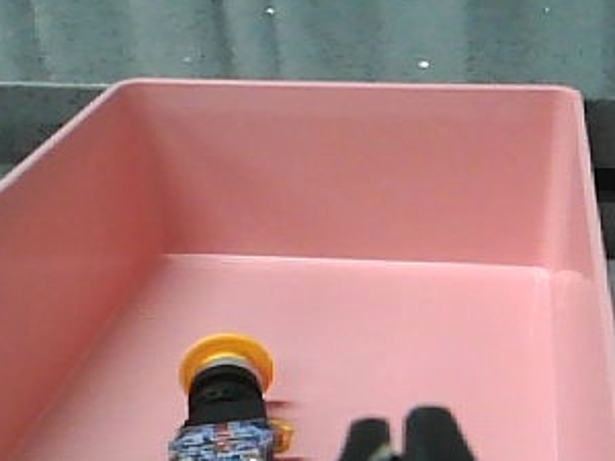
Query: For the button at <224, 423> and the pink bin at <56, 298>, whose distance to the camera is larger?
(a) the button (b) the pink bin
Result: b
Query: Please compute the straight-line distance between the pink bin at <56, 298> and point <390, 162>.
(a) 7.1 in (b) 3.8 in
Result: a
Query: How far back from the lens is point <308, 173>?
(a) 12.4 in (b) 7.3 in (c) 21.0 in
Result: c
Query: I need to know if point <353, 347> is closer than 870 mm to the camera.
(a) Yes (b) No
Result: a
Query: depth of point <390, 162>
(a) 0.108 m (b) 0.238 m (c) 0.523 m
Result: c
